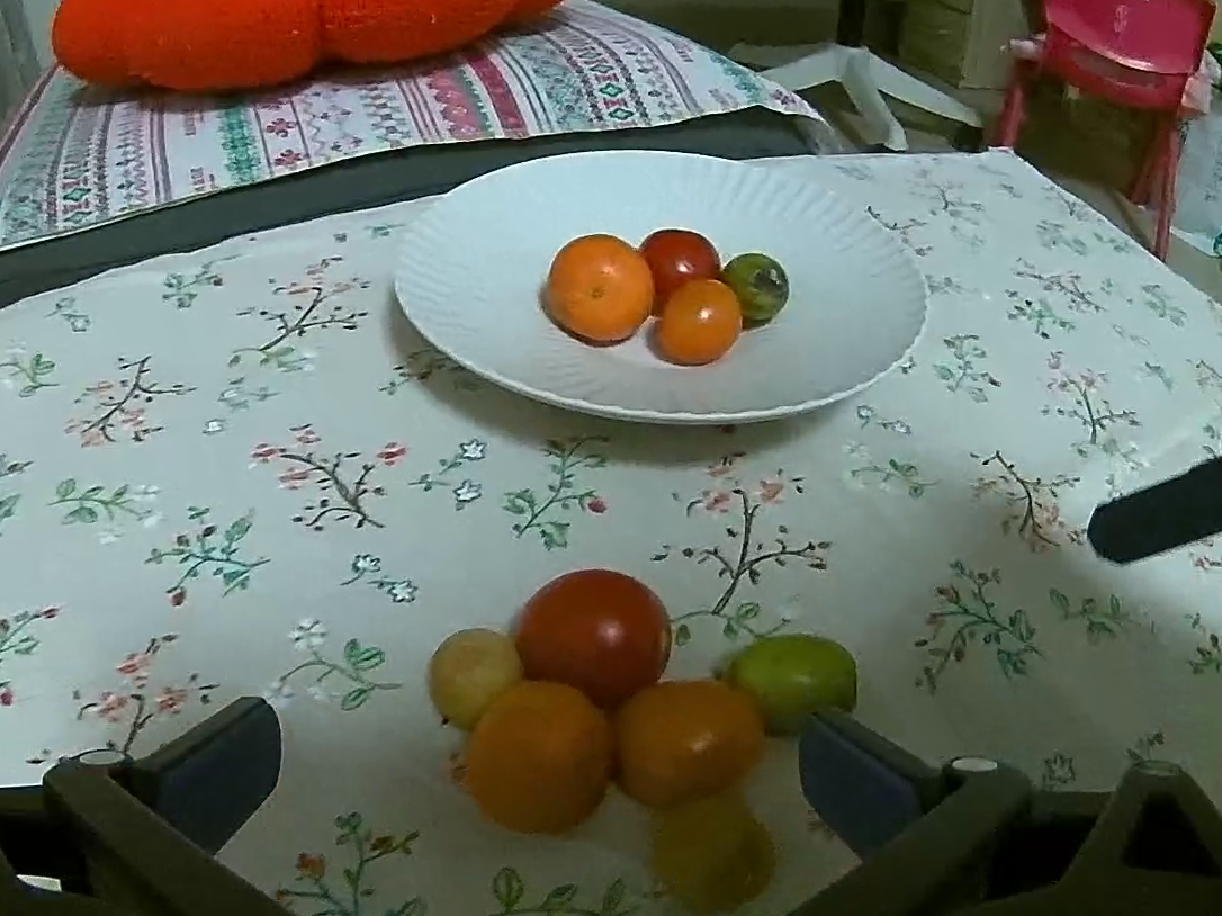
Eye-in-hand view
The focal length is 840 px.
The answer for where the white plate at 481,248 is vertically in the image relative to the orange fruit at 542,745 is up.
Shifting the white plate at 481,248 onto where the big red tomato at 593,629 is means going, along the camera's axes, 39 mm to the right, 142 mm down and 137 mm back.
the orange fruit at 542,745 is the destination; in depth from the camera, the white plate at 481,248 goes closer
